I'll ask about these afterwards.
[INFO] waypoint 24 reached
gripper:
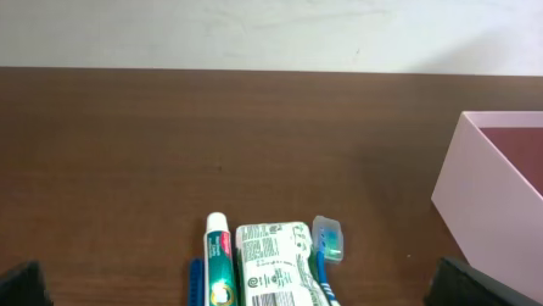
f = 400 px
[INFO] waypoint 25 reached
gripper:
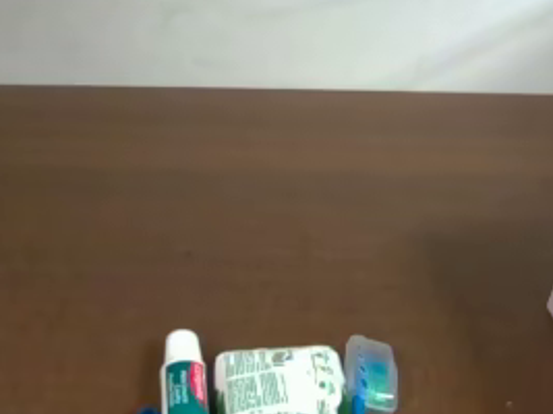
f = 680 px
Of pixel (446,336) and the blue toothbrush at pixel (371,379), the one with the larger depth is pixel (446,336).
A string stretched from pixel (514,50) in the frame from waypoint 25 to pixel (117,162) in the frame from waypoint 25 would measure 36.6 centimeters.
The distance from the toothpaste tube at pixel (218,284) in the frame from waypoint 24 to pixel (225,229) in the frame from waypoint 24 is 5.0 centimeters.
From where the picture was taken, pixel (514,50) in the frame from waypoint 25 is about 61.4 centimeters away.
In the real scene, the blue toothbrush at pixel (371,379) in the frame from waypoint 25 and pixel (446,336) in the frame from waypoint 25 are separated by 6.7 centimeters, point to point.
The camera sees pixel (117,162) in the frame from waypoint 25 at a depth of 49.8 centimeters.
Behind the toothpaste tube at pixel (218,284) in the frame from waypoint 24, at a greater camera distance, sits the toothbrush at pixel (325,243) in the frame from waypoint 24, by 4.7 centimeters.
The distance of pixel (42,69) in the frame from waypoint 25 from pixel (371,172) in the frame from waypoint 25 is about 32.0 centimeters.
